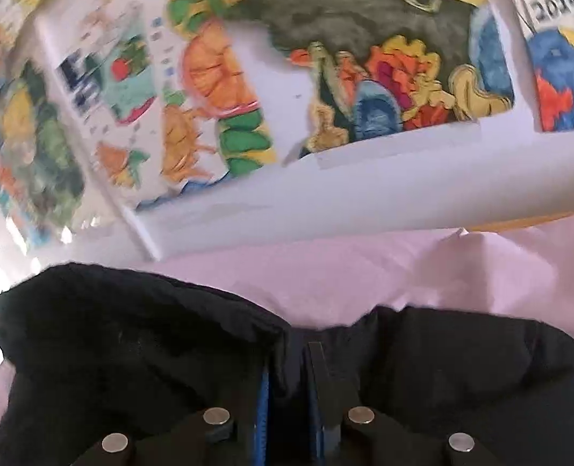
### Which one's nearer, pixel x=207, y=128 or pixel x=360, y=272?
pixel x=360, y=272

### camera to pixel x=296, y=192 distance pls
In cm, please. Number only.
38.0

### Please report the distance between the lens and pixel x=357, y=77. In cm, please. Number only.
29.0

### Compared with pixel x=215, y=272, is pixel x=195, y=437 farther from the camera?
No

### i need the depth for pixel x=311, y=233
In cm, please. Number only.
40.0

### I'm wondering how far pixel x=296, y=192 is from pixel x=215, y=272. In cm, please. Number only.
13.0

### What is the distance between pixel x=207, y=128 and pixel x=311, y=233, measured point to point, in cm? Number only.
17.6

